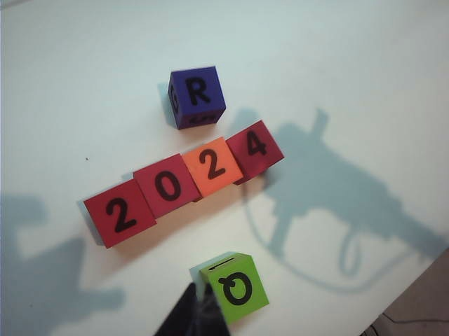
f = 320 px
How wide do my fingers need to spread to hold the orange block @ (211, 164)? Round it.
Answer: Roughly 0.05 m.
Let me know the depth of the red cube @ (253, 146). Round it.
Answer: Roughly 0.35 m.
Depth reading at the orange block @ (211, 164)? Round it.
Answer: Roughly 0.34 m.
